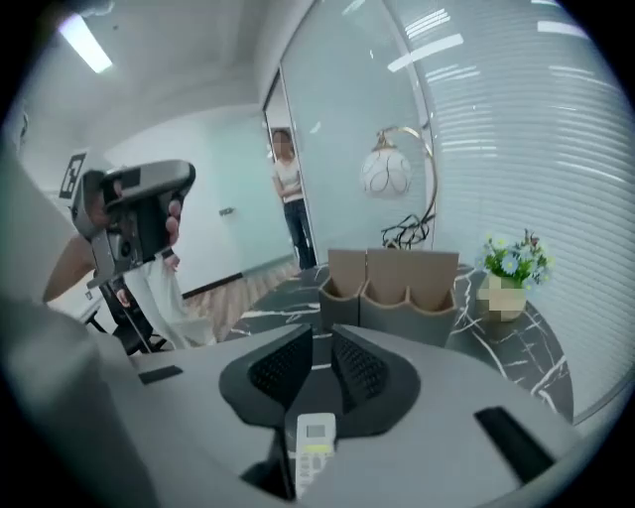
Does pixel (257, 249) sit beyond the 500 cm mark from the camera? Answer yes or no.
no
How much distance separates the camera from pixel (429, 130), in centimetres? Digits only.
34.5
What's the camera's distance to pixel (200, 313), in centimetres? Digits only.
154.1
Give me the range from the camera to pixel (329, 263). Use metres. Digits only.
0.320
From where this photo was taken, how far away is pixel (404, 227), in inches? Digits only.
13.8
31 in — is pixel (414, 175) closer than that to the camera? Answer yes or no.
yes
